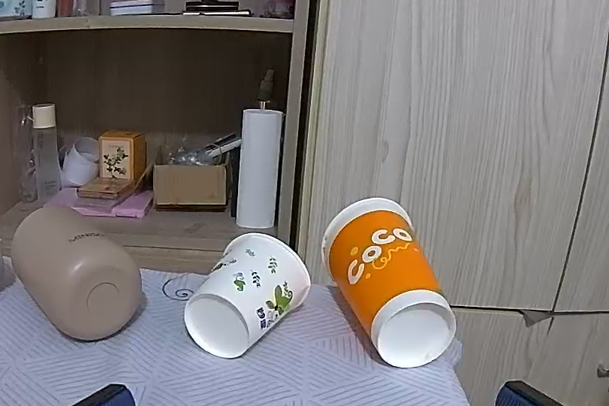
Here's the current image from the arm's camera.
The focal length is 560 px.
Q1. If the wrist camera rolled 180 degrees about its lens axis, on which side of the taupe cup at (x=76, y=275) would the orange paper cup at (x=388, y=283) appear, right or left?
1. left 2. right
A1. 1

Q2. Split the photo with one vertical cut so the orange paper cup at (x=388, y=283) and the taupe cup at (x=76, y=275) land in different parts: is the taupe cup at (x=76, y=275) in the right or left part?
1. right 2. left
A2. 2

